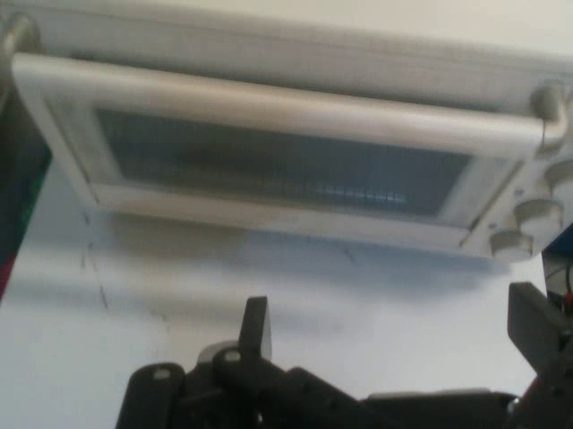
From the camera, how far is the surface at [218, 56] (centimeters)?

around 37.0 centimeters

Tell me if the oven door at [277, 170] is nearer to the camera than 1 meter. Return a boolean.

true

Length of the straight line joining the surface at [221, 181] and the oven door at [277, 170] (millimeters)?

around 63 millimeters

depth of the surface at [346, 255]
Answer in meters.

around 0.621 meters

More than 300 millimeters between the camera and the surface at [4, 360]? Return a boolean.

true

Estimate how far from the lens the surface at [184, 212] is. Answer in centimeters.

around 58.4 centimeters

